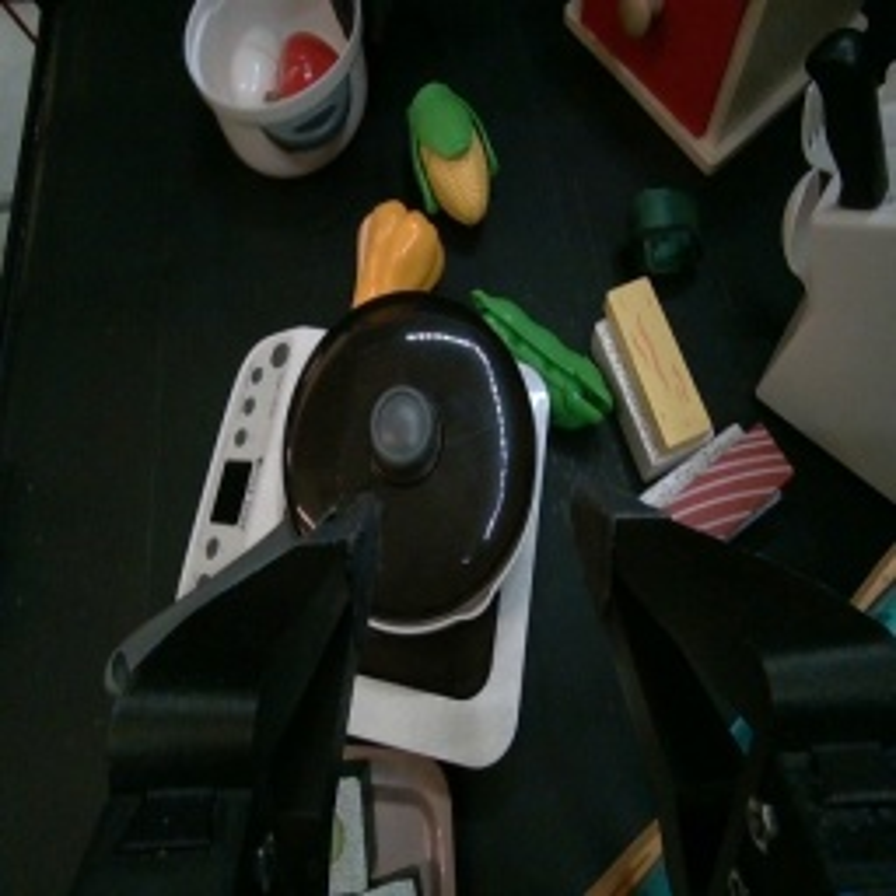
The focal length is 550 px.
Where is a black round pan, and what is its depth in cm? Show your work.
Location: (418, 432)
Opposite edges: (285, 463), (533, 463)
Size in pixels = 533 − 285 = 248 px
Real size ≈ 10.6 cm
Distance from the camera = focal length × real size / size in pixels = 550 × 10.6 / 248 = 23.5 cm
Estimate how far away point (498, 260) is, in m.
0.349
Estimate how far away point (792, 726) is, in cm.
7.0
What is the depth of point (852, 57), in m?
0.180
